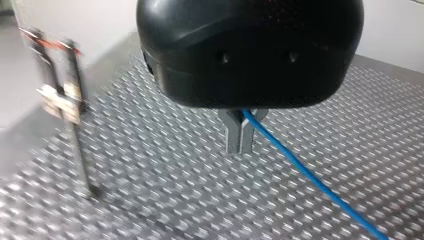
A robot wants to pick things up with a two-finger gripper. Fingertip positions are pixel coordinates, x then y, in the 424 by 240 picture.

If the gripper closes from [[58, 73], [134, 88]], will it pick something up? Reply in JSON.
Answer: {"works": false, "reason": "finger_hits_object"}

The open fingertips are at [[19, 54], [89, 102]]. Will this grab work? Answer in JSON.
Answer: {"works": true}

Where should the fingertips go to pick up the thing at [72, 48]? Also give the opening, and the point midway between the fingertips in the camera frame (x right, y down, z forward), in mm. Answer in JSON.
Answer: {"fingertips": [[32, 94], [82, 58]], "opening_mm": 54, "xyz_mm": [-115, -40, 225]}

